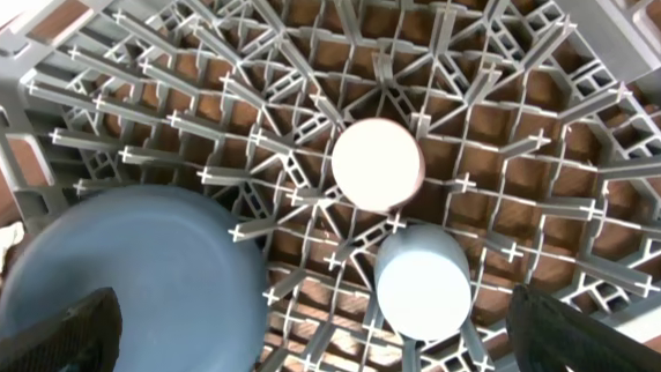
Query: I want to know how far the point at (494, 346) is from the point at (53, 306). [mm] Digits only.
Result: 346
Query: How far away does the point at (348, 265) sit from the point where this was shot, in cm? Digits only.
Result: 35.1
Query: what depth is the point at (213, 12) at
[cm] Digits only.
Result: 36.2
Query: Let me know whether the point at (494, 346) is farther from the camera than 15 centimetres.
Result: Yes
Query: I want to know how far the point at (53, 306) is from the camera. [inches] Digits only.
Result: 10.1
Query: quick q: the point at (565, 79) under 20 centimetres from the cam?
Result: No
